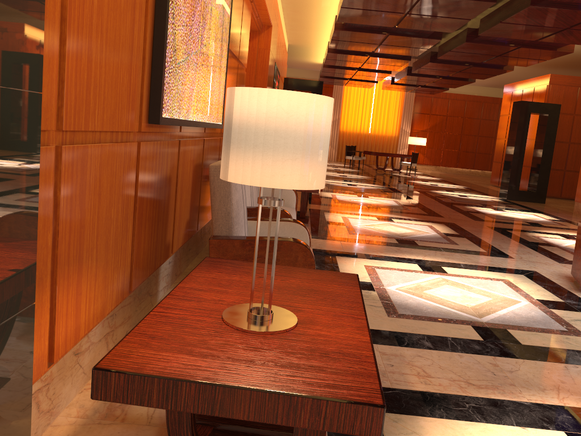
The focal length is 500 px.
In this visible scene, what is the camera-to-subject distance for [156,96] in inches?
98.0

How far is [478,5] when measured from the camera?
7435 millimetres

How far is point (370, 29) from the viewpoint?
33.1ft

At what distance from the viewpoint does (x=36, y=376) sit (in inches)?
63.7

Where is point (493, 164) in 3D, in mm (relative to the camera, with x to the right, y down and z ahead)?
(7159, -1179, 17695)

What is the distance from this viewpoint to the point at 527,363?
2.84 metres

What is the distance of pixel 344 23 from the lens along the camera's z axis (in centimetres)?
1001

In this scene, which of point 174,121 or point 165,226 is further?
point 165,226

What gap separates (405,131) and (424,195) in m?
12.6

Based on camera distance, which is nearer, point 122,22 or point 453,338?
point 122,22

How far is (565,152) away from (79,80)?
15.5 metres

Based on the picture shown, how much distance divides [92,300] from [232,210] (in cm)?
90

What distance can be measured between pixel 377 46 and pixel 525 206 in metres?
5.03

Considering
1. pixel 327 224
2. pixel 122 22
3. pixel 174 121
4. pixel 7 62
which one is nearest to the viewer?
pixel 7 62

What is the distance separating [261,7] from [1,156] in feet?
19.2

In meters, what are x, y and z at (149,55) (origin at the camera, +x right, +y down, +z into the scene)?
(-0.68, -0.69, 2.43)

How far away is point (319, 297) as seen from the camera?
1.94 meters

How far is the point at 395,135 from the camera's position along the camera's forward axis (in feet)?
78.7

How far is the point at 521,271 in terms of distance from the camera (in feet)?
16.6

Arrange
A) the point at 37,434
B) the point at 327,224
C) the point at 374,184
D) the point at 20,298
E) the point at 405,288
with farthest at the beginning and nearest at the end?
the point at 374,184 → the point at 327,224 → the point at 405,288 → the point at 37,434 → the point at 20,298

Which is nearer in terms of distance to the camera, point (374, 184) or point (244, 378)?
point (244, 378)

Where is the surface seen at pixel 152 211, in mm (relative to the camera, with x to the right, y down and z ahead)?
(-754, 74, 2755)

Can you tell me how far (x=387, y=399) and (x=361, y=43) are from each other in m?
10.0
